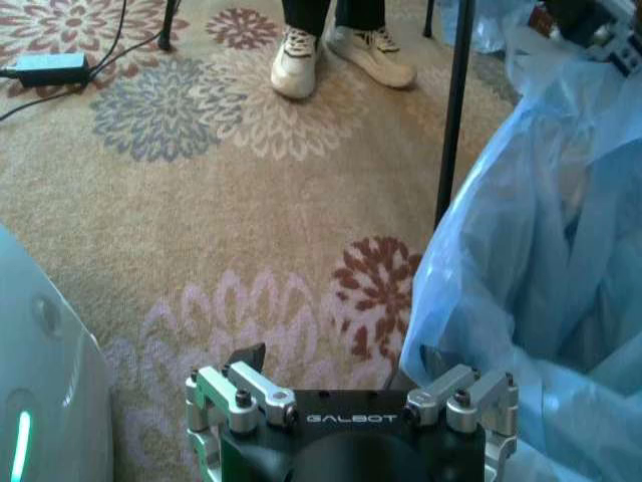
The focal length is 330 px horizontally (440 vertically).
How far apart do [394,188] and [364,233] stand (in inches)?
5.24

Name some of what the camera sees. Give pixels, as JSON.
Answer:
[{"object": "bag", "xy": [542, 252]}]

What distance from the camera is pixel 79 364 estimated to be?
1.024 feet

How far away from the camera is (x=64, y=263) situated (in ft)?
1.675

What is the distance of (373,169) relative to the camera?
0.729m

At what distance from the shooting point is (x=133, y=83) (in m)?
0.781

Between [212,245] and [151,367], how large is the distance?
0.579 feet

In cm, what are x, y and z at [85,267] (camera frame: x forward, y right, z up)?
(51.1, -37.5, -2.3)

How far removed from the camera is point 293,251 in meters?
0.579

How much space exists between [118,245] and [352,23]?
28.76 inches

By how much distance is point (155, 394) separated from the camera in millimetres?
429

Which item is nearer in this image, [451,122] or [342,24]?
[451,122]

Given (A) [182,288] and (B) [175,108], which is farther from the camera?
(B) [175,108]

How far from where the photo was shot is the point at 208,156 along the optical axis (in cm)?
68.1

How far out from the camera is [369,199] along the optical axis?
677 mm

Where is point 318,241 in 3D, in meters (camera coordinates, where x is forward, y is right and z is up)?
(0.600, -0.011, 0.009)

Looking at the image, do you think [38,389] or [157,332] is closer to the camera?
[38,389]

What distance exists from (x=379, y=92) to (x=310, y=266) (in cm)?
51.3
